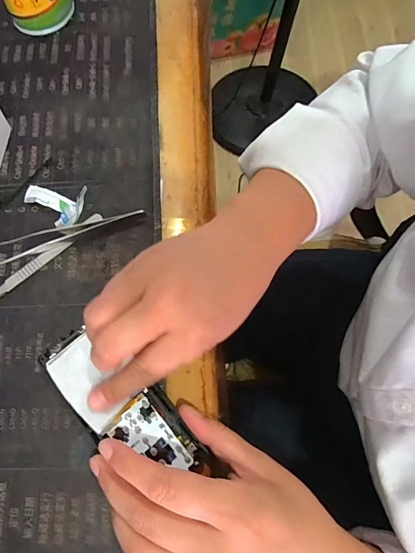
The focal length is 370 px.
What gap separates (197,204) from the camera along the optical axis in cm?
32.1

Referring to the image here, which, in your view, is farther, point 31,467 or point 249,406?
point 249,406

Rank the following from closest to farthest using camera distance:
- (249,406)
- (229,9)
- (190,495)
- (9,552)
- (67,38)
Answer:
(190,495) → (9,552) → (67,38) → (249,406) → (229,9)

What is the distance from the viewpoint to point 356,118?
1.022ft

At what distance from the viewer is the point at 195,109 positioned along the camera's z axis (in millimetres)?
360

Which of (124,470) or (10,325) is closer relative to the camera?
(124,470)

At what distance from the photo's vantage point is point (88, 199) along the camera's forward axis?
30.7 centimetres

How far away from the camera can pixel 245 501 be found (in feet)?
0.625

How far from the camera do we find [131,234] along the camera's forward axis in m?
0.296

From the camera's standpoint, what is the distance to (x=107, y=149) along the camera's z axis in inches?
12.99

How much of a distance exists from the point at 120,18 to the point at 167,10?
0.162 feet

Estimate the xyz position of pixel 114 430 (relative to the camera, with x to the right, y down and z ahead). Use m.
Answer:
(-0.062, 0.103, 0.230)

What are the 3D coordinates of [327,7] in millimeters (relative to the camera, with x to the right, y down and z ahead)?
(437, -1011, 1603)

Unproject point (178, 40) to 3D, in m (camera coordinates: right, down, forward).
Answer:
(-0.032, -0.228, 0.385)

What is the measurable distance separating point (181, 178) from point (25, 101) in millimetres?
167

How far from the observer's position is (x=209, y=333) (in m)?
0.208

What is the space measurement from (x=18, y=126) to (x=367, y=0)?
5.683ft

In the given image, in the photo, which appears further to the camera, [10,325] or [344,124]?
[344,124]

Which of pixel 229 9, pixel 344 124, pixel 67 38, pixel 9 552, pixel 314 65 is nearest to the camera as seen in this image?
pixel 9 552

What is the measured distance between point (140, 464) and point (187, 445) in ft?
0.158

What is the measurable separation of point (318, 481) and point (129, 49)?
53.7cm

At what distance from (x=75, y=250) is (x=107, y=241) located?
0.027 meters

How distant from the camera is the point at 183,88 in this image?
36.6 centimetres
